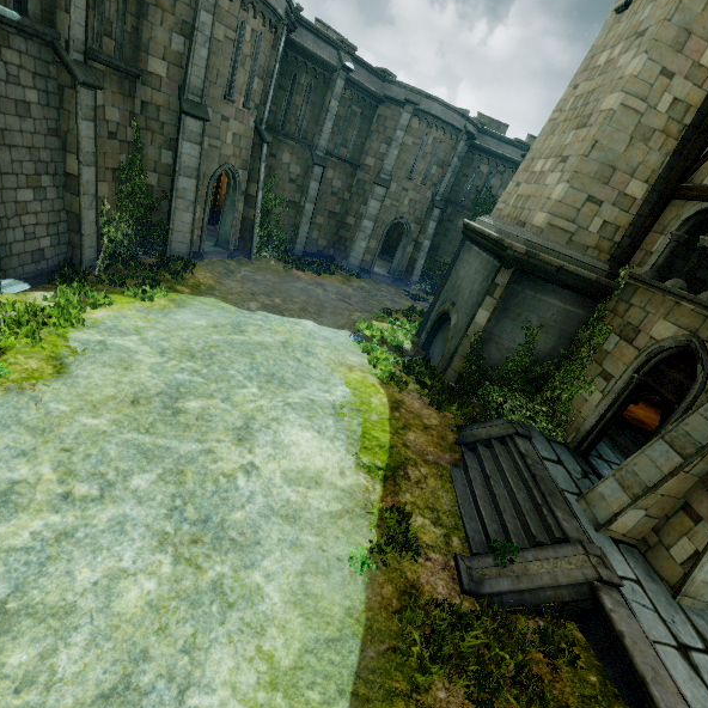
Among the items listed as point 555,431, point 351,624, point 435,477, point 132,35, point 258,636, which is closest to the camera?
point 258,636

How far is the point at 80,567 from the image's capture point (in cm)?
480

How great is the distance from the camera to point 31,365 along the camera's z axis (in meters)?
7.02

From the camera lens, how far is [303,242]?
875 inches

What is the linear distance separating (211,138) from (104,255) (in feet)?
20.7

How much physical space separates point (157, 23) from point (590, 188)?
14010mm

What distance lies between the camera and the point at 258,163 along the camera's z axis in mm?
17268

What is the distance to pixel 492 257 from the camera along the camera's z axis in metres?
11.4

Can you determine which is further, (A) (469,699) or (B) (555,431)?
(B) (555,431)

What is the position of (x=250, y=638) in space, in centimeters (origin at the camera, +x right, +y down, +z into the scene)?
(-131, 359, 481)

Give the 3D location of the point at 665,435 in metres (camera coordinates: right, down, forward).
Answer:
(5.75, 1.51, 7.12)

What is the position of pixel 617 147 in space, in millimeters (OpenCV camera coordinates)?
(6461, -5057, 9463)

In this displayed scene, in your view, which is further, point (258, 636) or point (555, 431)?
point (555, 431)

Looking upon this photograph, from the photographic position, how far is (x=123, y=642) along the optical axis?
433 cm

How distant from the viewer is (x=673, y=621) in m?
6.00

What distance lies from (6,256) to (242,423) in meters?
7.59

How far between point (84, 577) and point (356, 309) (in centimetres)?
1410

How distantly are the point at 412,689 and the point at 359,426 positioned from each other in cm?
489

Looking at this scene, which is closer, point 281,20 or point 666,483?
point 666,483

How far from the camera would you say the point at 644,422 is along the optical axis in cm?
1399

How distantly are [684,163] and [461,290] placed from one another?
625 cm

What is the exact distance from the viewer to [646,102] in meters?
9.12

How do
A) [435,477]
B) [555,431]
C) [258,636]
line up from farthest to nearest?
[555,431], [435,477], [258,636]
